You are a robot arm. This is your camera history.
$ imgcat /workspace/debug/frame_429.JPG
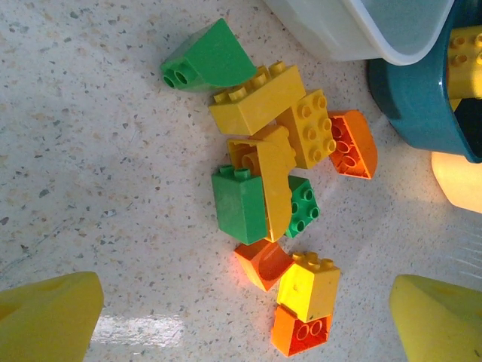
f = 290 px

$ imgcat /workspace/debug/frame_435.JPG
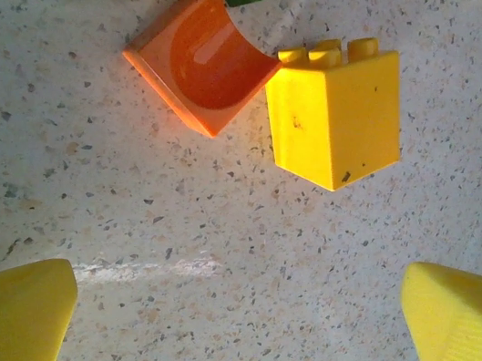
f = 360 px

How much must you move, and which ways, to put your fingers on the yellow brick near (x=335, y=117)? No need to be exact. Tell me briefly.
Move the gripper 3 centimetres right, 3 centimetres up and 3 centimetres forward.
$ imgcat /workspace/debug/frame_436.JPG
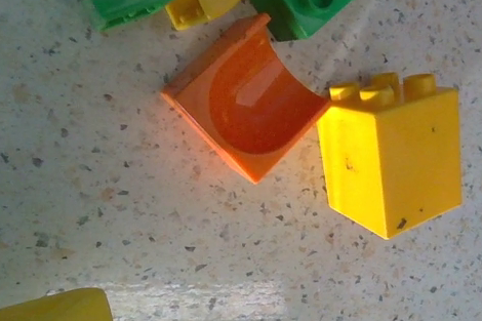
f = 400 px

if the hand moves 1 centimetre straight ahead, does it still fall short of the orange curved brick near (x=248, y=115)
yes
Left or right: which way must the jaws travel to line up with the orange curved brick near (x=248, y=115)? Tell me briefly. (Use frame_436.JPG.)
Left, as far as I can tell.
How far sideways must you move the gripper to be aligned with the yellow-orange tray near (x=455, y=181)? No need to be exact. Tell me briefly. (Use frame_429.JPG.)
Around 24 centimetres right.
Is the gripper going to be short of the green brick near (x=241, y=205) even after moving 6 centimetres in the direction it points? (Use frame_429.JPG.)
yes
